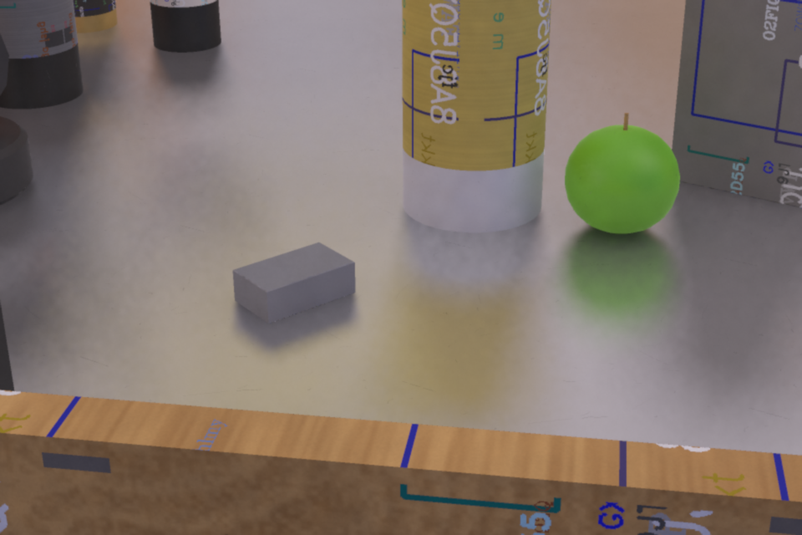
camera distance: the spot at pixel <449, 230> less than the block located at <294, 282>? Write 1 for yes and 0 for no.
0
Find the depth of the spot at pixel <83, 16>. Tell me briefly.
Looks like 1176 mm.
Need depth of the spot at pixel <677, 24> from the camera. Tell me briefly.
Somewhere near 1199 mm.
